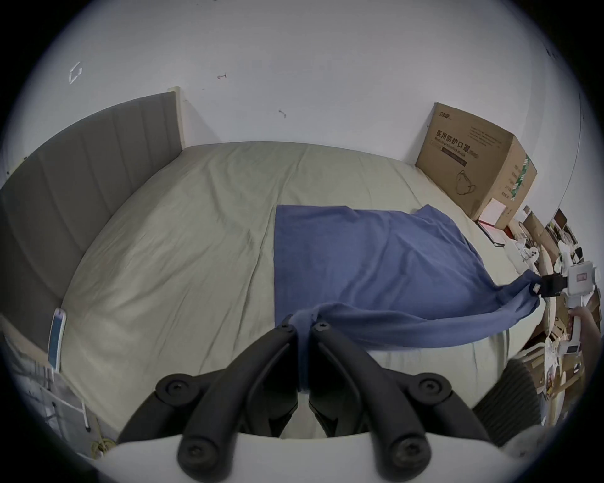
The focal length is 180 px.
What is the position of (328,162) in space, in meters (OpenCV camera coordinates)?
(0.112, -0.344, 0.717)

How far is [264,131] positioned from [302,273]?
0.89m

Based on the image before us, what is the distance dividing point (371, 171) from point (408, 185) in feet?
0.60

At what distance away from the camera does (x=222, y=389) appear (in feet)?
0.14

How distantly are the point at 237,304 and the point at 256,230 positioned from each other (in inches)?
6.70

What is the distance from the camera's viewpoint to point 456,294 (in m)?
0.30

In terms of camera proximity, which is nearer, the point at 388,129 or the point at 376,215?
the point at 376,215

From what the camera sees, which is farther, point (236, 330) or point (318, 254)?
point (318, 254)

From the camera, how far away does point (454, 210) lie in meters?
0.62

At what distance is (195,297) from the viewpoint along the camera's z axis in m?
0.25

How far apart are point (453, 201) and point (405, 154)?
18.38 inches

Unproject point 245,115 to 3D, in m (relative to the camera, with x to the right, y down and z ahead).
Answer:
(-0.305, -0.681, 0.776)

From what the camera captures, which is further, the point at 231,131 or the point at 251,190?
the point at 231,131

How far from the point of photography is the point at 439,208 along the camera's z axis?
1.953ft

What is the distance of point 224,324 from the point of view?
232mm

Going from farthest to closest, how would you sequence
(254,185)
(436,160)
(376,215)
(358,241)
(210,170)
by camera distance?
(436,160) > (210,170) > (254,185) > (376,215) > (358,241)

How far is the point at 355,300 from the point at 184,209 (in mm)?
458

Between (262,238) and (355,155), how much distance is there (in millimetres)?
786

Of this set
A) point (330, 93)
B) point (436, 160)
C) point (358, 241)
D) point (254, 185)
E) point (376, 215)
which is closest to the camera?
point (358, 241)

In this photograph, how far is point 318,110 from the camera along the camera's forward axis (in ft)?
2.60

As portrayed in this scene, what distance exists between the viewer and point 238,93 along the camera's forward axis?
0.68 meters

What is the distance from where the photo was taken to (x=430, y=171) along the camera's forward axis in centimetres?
88.7

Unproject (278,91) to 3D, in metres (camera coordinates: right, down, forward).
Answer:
(-0.120, -0.773, 0.702)
